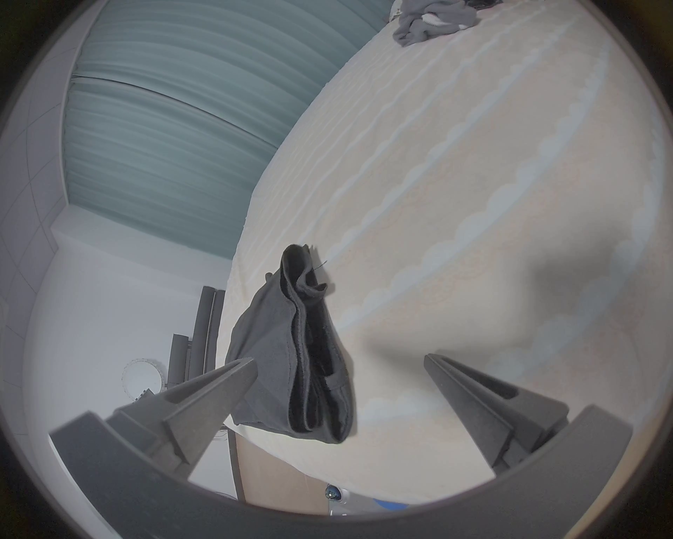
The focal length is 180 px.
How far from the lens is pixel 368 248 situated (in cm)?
16.1

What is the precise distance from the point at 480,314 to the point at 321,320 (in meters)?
0.133

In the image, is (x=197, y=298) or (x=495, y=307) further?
(x=197, y=298)

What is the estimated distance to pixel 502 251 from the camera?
0.079 m

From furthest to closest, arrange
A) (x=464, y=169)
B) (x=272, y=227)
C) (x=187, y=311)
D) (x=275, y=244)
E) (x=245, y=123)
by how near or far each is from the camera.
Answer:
1. (x=187, y=311)
2. (x=245, y=123)
3. (x=272, y=227)
4. (x=275, y=244)
5. (x=464, y=169)

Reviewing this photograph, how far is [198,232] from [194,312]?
101.2 centimetres

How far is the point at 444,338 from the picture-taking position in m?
0.092

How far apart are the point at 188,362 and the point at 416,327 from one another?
2.255 metres

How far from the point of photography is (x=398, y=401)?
99 mm

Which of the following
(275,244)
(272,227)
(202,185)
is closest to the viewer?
(275,244)

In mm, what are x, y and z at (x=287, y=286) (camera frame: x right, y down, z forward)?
(-55, 19, 205)

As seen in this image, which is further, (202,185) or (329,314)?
(202,185)

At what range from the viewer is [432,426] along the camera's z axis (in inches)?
3.06

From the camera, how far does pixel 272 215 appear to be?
18.44 inches

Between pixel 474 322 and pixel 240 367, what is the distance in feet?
0.401

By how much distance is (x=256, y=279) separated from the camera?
406 millimetres

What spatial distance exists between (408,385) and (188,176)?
2042 millimetres

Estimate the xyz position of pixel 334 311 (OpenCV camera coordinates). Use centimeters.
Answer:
(-0.2, 3.9, 17.2)

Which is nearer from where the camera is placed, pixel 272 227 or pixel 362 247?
pixel 362 247

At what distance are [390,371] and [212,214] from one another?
2151 millimetres

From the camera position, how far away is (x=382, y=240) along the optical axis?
15.1cm

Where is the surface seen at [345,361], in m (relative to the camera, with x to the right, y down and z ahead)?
(0.007, 0.076, 0.142)

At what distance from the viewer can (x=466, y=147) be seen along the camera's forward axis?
4.17 inches
